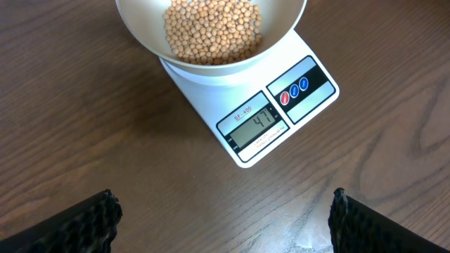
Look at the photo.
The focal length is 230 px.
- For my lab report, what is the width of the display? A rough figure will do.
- 2 cm
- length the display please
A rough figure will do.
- 5 cm
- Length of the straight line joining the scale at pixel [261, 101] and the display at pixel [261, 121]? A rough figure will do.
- 2 cm
